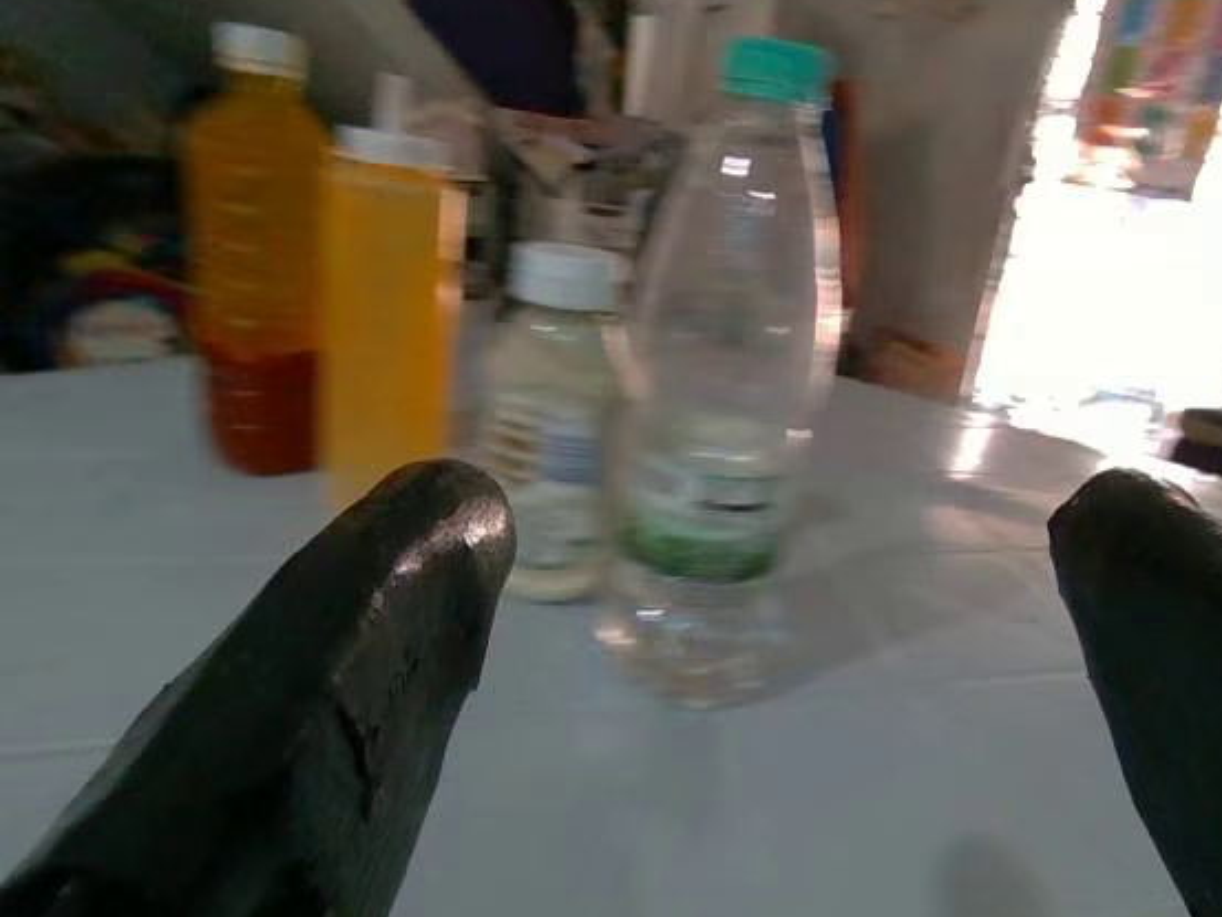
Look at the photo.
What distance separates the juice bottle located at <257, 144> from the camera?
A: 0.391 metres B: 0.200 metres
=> A
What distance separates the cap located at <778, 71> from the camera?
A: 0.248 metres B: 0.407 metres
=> A
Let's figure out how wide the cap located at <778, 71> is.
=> 0.016 metres
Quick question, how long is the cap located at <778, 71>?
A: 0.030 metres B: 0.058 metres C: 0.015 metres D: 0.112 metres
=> A
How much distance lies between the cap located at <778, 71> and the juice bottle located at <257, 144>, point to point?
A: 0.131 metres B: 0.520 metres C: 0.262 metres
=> C
